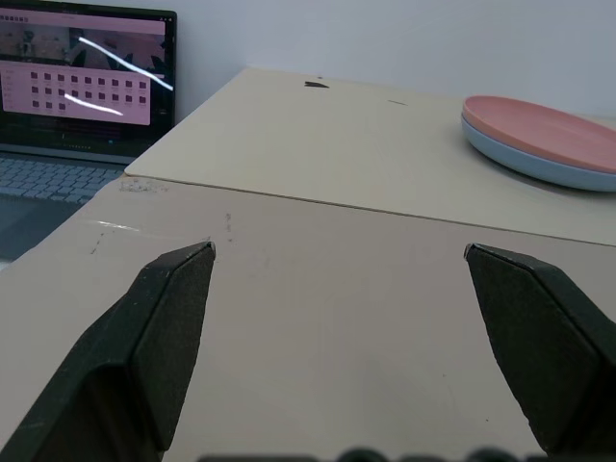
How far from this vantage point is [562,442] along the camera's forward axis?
66 mm

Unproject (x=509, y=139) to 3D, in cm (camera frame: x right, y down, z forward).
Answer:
(18.1, -8.4, 33.7)

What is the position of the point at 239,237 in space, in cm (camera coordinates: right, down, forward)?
(-4.0, 0.3, 22.0)

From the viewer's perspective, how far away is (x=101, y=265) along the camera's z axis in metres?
0.185

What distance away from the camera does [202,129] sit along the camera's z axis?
352 mm

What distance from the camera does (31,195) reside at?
1.600 ft

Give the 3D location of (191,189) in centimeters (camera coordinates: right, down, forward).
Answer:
(-7.9, -2.9, 25.8)

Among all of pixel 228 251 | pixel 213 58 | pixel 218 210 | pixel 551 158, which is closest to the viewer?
pixel 228 251

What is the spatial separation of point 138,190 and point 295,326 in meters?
0.151

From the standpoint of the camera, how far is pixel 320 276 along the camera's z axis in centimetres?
19.8

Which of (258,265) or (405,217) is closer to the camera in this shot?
(258,265)

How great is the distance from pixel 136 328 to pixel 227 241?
154 mm

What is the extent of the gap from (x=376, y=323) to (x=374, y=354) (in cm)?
1.9

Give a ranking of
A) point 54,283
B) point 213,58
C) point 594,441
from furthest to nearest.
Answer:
point 213,58, point 54,283, point 594,441

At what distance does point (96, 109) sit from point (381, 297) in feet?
1.897

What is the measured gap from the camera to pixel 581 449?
0.064m

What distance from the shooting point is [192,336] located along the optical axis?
8.3 cm

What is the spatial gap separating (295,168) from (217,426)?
21.7 cm

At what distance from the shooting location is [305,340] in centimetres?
16.0

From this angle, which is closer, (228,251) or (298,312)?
(298,312)

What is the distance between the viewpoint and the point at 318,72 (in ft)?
1.965

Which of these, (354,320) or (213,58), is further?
(213,58)

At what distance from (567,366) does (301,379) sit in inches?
3.81
